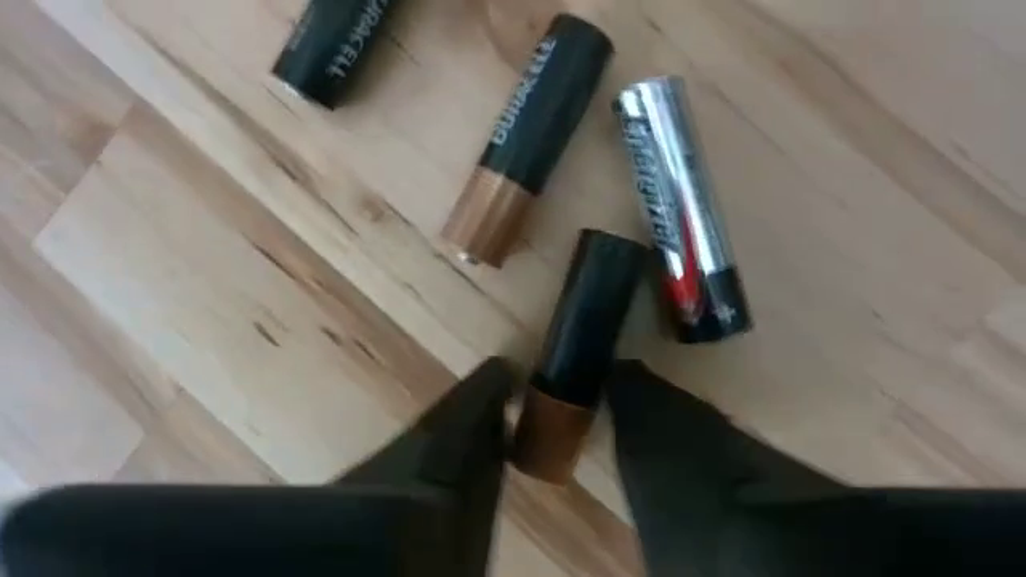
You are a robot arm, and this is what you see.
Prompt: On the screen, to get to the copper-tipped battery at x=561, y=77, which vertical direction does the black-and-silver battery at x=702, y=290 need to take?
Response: up

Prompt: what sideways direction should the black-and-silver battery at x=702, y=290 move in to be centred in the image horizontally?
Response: left

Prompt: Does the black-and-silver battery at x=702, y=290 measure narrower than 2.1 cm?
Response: Yep

